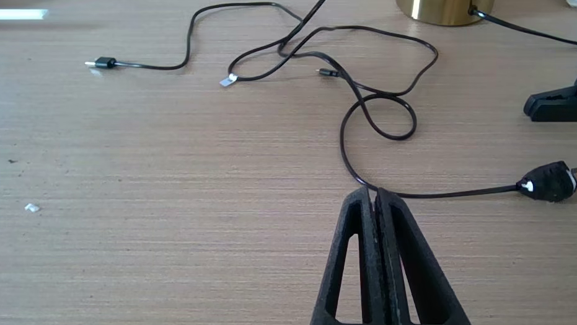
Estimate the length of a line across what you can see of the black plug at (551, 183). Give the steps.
True size ≈ 3.2 cm
Edges: (543, 166), (560, 200)
Apparent size = √((560 - 543)² + (200 - 166)²) = 38 px
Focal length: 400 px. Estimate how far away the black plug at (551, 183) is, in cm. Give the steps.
Distance from the camera = focal length × true size / apparent size = 400 × 3.2 / 38 = 33.7 cm
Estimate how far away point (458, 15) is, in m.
0.472
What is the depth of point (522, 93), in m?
0.418
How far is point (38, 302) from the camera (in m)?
0.288
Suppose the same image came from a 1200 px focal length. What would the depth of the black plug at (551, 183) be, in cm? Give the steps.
Distance from the camera = focal length × true size / apparent size = 1200 × 3.2 / 38 = 101.1 cm
